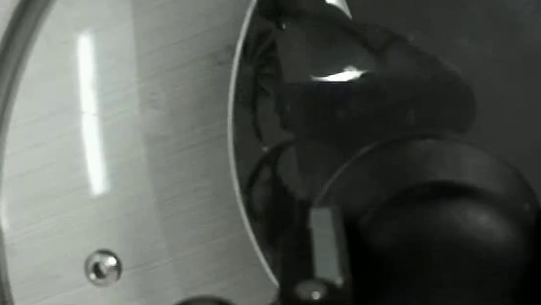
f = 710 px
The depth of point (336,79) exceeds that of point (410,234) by six centimetres.
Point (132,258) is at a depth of thirty-nine centimetres.
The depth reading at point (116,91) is thirty-eight centimetres.
